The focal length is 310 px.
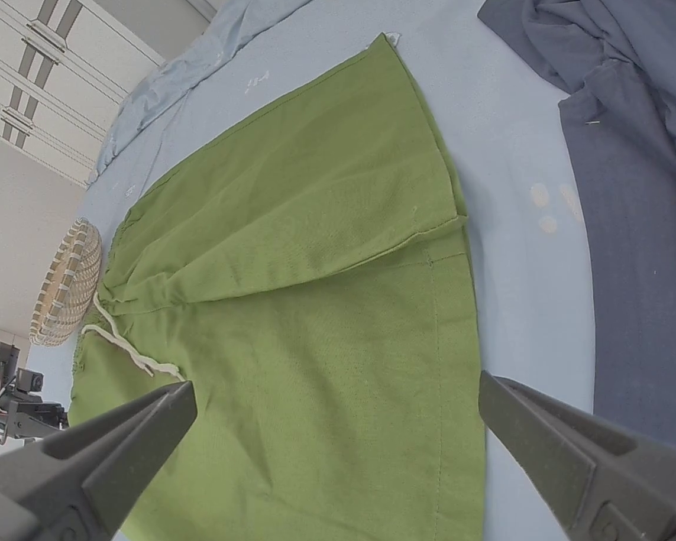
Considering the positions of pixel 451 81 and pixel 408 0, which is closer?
pixel 451 81

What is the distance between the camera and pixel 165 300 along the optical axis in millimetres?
266

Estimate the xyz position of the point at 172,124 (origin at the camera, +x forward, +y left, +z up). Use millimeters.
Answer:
(589, 376, 324)

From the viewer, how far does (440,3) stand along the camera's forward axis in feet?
0.808

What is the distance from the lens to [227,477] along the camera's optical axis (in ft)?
0.602

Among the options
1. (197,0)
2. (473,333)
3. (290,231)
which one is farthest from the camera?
(197,0)

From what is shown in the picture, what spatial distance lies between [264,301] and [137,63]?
1.533 meters

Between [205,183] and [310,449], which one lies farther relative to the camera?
[205,183]

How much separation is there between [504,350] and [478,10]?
300mm

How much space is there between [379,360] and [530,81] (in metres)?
0.213

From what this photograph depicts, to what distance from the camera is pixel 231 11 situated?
1.872ft

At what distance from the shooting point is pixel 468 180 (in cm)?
17.5

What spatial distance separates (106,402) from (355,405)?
0.994 ft

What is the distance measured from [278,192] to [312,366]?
13.5 centimetres

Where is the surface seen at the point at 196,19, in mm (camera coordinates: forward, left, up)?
(1194, 750, 1305)

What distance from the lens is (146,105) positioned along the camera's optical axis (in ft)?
2.416

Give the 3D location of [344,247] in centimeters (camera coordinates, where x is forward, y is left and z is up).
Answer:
(17.4, -0.4, 1.3)

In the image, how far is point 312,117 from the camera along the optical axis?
0.257 meters

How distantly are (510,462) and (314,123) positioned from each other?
0.899 ft

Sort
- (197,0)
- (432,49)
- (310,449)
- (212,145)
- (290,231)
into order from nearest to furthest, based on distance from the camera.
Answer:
(310,449) < (290,231) < (432,49) < (212,145) < (197,0)

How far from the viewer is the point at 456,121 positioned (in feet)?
0.636

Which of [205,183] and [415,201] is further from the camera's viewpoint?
[205,183]

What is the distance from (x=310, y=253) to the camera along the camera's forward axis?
18.2 cm
